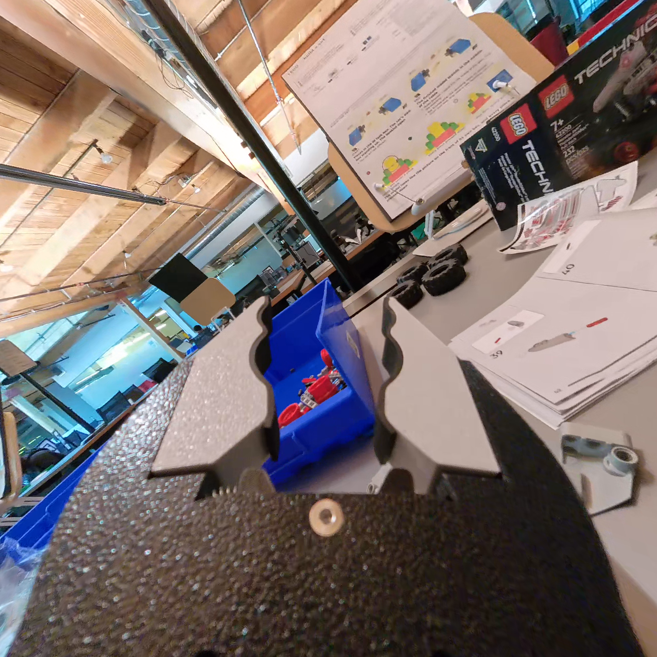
The point at x=518, y=67 sits 0.4 meters from the camera.
The blue bin at x=312, y=423 sits 0.2 meters from the camera.
The point at x=497, y=1 sits 4.9 meters from the camera.
